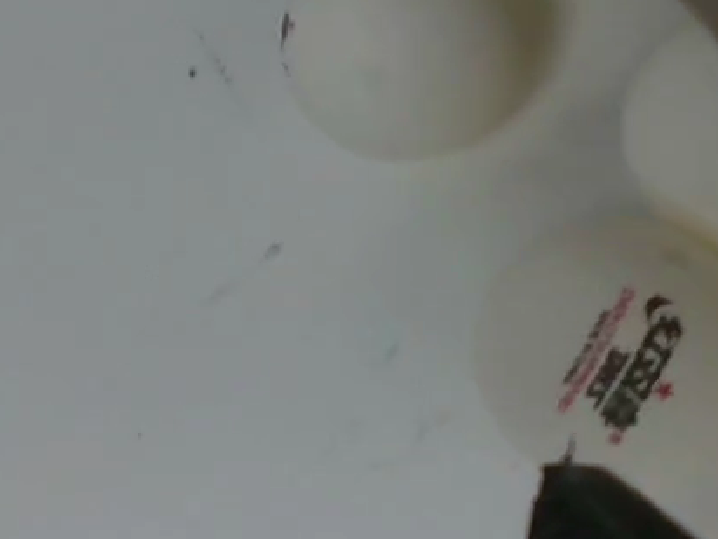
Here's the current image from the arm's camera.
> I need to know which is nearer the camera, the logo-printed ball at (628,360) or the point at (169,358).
The logo-printed ball at (628,360).
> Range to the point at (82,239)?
29.9 centimetres.
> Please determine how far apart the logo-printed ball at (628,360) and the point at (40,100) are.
14.4 centimetres.
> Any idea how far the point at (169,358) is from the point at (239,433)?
2.0 centimetres.
